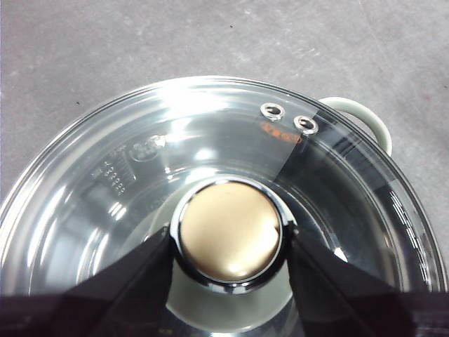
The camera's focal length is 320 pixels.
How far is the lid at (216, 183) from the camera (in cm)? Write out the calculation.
Actual span ≈ 23.4 cm
Opposite edges: (15, 186), (406, 182)
Apparent span = √((406 - 15)² + (186 - 182)²) = 391 px
Distance from the camera = focal length × actual span / apparent span = 320 × 23.4 / 391 = 19.2 cm
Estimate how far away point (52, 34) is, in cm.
41.5
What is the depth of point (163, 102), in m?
0.215
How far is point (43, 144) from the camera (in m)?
0.345
